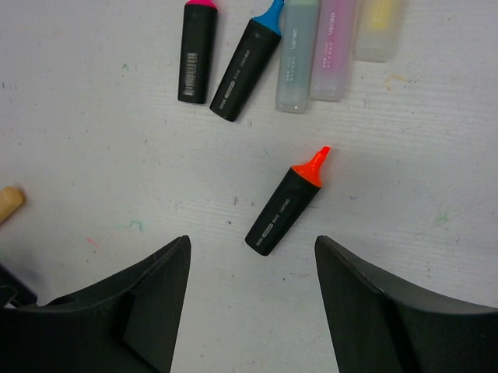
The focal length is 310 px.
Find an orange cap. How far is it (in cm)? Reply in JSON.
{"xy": [308, 171], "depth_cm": 22.4}
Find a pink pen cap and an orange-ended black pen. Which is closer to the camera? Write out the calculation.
Pink pen cap: pixel (338, 13), depth ≈ 20.3 cm
Orange-ended black pen: pixel (299, 186), depth ≈ 22.5 cm
Compare the depths: 20.3 < 22.5
Closer to the camera: pink pen cap
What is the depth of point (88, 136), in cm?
29.8
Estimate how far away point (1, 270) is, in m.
0.357
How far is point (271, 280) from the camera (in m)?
0.260
